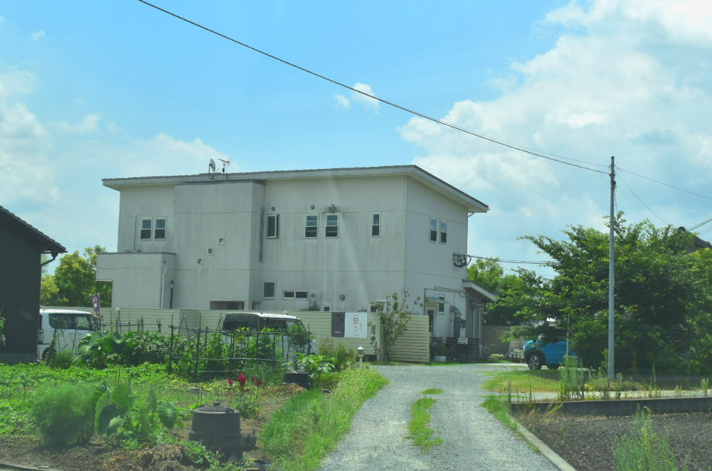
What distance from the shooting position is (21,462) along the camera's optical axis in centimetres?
901

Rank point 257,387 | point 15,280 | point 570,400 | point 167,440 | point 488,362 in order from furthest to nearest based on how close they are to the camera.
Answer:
point 488,362 → point 15,280 → point 570,400 → point 257,387 → point 167,440

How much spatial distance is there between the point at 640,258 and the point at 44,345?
1854cm

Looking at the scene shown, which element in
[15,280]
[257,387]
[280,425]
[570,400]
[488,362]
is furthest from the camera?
[488,362]

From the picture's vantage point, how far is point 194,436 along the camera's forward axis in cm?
973

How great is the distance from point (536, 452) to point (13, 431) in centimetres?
691

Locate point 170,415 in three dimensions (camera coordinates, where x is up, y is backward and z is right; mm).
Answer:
(-2154, -9597, -2225)

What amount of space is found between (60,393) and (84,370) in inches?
356

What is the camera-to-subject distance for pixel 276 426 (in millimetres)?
11326

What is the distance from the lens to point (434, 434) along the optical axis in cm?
1224

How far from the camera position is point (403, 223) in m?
34.7

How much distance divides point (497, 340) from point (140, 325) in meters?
24.2

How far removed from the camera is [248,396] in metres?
14.9

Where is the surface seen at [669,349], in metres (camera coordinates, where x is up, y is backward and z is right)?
(-3.36, -23.54, 9.25)

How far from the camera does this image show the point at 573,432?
43.5ft

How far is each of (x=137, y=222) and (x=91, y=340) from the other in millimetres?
20671

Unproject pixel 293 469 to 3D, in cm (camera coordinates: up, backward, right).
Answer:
(-267, -913, -72)

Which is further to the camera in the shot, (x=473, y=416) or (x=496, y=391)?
(x=496, y=391)

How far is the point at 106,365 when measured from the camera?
19702mm

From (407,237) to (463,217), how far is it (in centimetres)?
611

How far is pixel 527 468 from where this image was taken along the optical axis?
976cm

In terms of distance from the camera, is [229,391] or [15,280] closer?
[229,391]

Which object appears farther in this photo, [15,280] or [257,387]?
[15,280]
